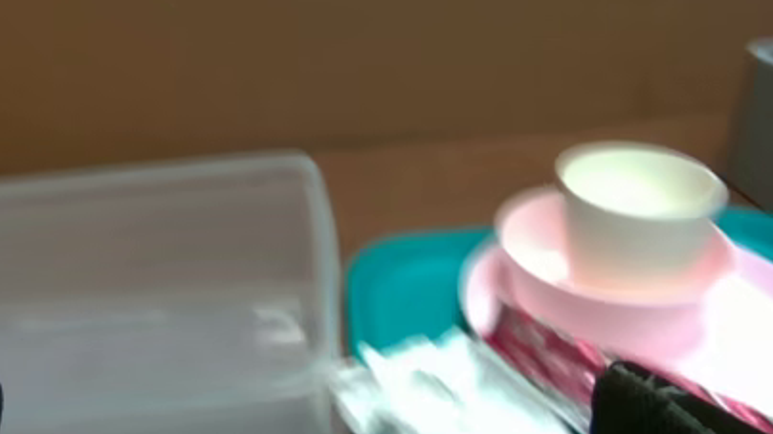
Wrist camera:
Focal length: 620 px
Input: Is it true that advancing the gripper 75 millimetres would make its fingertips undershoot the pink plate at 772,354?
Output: Yes
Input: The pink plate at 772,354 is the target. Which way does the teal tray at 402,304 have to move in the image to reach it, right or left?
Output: Right
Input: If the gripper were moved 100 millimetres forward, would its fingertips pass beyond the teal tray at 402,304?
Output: No
